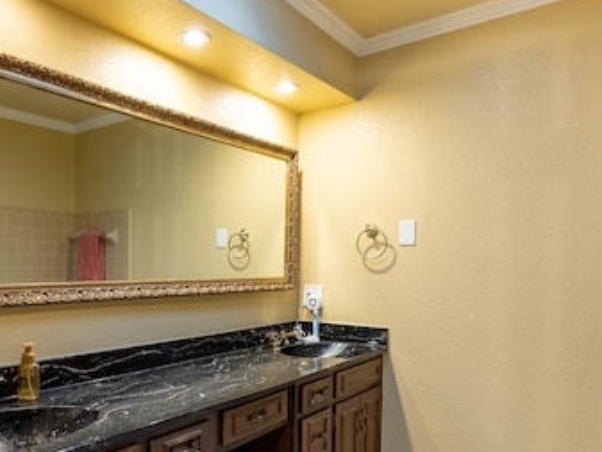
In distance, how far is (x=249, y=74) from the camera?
2488mm

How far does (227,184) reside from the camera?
8.65ft

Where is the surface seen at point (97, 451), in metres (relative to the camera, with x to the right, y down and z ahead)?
(-0.50, 0.56, 1.15)

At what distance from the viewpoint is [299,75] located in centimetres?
256

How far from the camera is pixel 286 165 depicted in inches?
120

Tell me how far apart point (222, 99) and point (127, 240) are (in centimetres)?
91

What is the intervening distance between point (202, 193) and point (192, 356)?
783 millimetres

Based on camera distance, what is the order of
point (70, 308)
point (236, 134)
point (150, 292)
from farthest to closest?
1. point (236, 134)
2. point (150, 292)
3. point (70, 308)

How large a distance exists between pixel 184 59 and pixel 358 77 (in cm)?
109

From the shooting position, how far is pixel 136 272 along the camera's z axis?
6.68 ft

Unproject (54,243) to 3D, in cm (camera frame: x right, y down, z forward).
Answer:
(-89, 6, 172)

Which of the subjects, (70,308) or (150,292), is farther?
(150,292)

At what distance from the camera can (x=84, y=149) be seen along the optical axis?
6.12 feet

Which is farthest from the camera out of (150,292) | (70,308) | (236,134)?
(236,134)

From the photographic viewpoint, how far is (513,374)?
2589 mm

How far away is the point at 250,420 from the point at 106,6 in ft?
5.00

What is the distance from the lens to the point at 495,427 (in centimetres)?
261

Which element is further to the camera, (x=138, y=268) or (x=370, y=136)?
(x=370, y=136)

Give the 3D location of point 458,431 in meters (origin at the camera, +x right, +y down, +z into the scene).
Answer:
(0.76, 1.03, 2.68)

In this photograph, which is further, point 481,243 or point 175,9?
point 481,243

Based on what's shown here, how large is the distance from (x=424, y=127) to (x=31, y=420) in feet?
7.50

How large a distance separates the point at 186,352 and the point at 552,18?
7.11ft

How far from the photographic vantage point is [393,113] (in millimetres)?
2930
